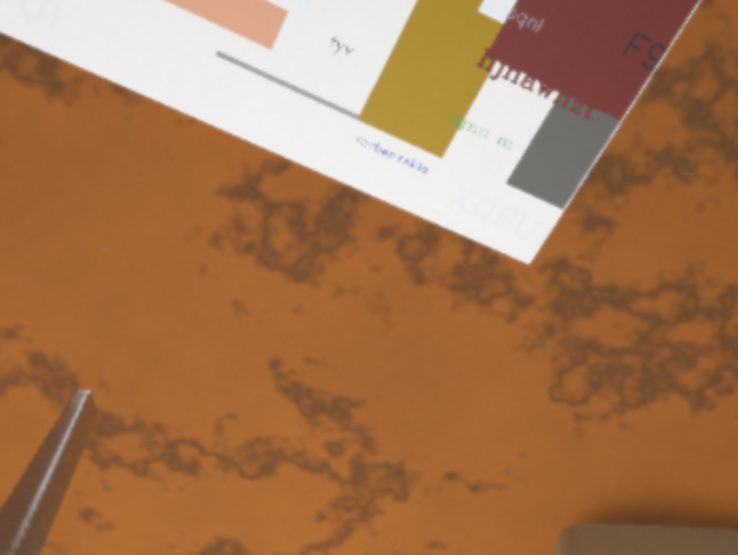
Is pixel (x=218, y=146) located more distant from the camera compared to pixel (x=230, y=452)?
No.
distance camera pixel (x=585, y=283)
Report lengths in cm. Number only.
36.3
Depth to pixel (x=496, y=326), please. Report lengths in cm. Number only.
37.6
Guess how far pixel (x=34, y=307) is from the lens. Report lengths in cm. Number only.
38.4
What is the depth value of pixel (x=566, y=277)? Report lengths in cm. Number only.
36.2
